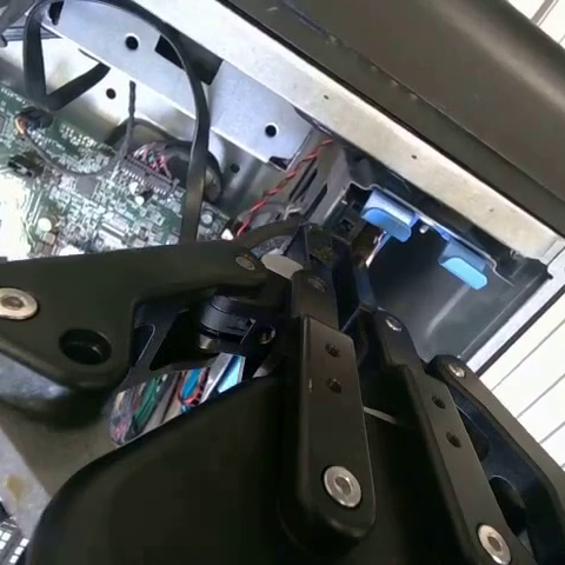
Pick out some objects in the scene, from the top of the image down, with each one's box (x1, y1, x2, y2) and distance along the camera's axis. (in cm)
1. black ribbon cable: [24, 0, 109, 112], 18.5 cm
2. blue plastic latch: [361, 191, 417, 242], 14.2 cm
3. blue plastic latch: [439, 240, 487, 290], 14.8 cm

